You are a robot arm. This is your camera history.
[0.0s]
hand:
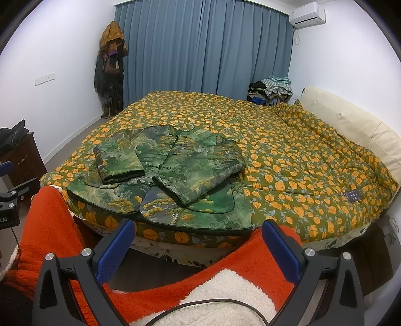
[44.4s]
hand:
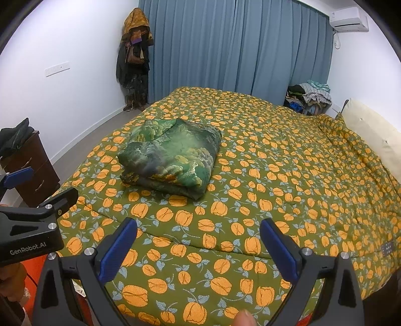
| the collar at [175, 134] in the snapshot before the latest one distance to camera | 73.7cm |
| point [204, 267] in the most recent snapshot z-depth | 27.6cm |
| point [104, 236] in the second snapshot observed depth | 30.5cm |
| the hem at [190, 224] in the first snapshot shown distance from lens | 33.5cm |
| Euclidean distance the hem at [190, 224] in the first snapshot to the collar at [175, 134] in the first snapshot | 51.5cm |
